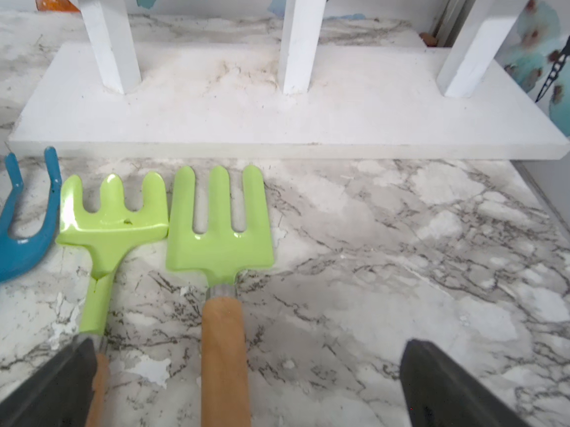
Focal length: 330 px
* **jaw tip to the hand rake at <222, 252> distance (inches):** 4.9
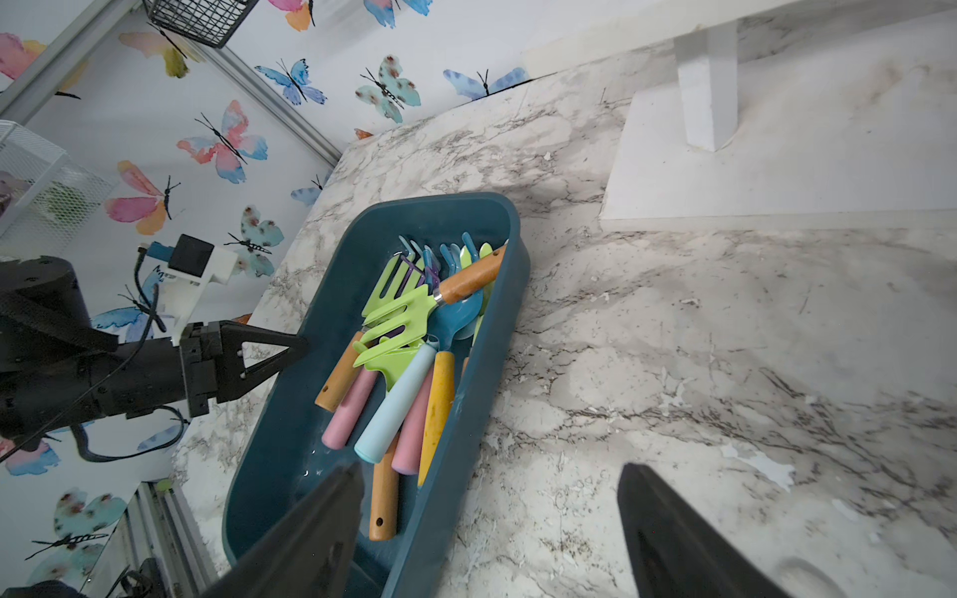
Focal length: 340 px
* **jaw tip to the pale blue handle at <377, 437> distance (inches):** 8.2
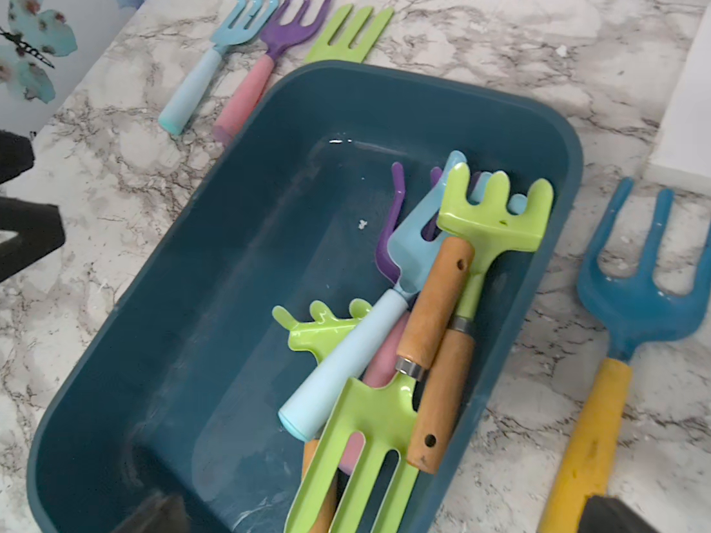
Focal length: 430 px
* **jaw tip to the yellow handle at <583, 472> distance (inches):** 6.9
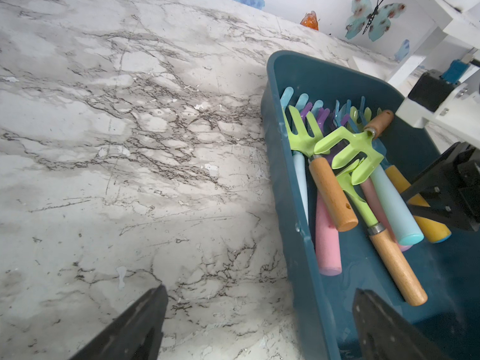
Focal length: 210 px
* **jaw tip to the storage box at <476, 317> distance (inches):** 11.8
